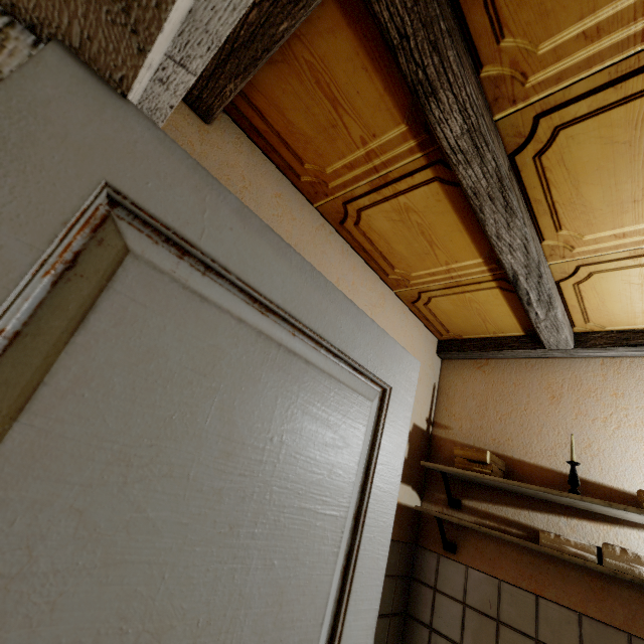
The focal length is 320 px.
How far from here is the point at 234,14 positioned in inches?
18.8

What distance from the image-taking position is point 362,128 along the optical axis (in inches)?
50.1

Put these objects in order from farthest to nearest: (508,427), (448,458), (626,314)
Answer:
(448,458) → (508,427) → (626,314)

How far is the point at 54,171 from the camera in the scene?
1.42 ft

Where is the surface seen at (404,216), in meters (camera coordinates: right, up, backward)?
(0.41, 0.53, -1.61)

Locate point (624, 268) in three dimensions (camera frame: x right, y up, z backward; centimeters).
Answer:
(141, 25, -150)

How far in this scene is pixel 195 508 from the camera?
0.52m

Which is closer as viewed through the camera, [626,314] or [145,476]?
[145,476]

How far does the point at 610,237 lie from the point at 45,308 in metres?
1.90

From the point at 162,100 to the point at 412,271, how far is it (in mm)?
1597

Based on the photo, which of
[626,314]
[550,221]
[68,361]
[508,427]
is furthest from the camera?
[508,427]

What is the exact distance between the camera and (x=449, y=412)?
7.94ft

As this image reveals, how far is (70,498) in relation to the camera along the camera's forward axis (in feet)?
1.36

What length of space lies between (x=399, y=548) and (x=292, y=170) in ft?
7.48

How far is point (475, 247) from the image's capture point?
5.41ft

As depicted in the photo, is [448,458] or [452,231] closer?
[452,231]

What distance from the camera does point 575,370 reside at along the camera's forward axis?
2.03 metres

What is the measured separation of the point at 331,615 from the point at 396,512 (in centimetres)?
145

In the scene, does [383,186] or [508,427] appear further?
[508,427]

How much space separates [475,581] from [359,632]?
1523 mm

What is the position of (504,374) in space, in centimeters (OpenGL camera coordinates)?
(130, -38, -229)

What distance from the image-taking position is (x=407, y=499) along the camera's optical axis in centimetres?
212

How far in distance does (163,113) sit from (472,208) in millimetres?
1282
